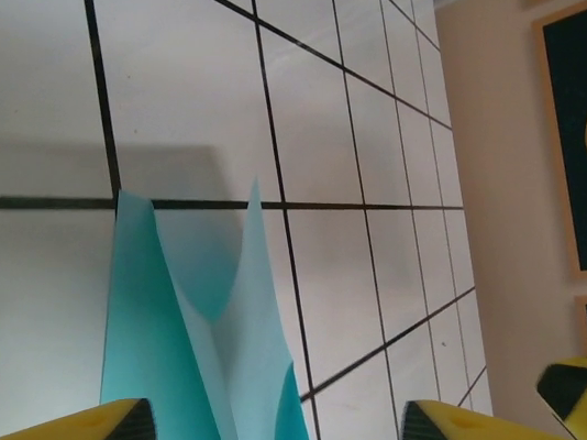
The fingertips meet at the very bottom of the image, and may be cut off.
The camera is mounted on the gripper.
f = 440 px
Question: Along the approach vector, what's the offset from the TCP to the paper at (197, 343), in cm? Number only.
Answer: 7.0

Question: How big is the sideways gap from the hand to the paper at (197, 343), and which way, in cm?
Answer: left: 3.1

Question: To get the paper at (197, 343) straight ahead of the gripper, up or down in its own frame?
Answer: down

